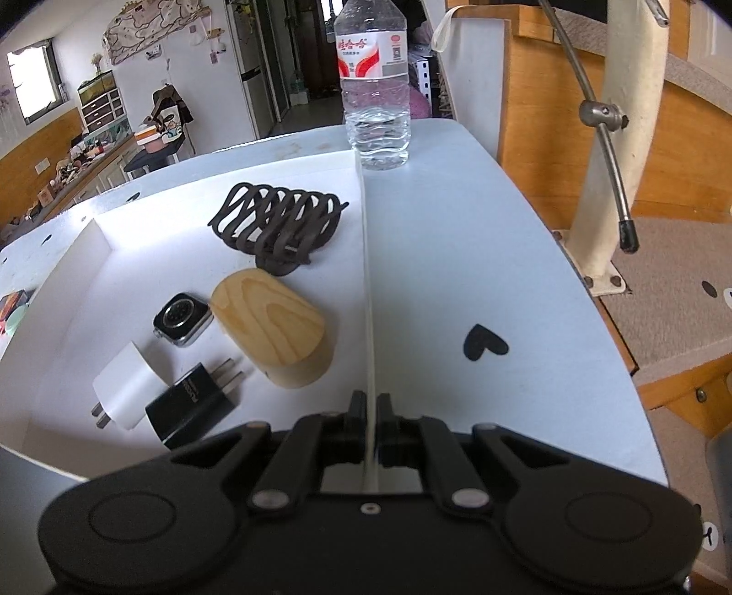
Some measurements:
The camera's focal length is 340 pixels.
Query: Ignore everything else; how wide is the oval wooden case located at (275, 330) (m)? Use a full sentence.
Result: The breadth of the oval wooden case located at (275, 330) is about 0.046 metres.
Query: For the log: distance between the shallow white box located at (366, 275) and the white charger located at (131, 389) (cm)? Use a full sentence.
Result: Taking depth into account, the shallow white box located at (366, 275) and the white charger located at (131, 389) are 17.2 centimetres apart.
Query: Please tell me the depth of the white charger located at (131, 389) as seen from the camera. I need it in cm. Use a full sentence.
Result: In camera coordinates, the white charger located at (131, 389) has a depth of 15.8 centimetres.
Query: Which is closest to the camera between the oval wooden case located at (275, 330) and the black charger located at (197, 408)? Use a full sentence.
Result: The nearer to the camera, of the oval wooden case located at (275, 330) and the black charger located at (197, 408), is the black charger.
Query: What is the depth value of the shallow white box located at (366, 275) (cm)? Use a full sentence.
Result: The depth of the shallow white box located at (366, 275) is 23.4 centimetres.
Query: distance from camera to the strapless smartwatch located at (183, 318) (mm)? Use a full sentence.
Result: Measured from the camera, the strapless smartwatch located at (183, 318) is 207 millimetres away.
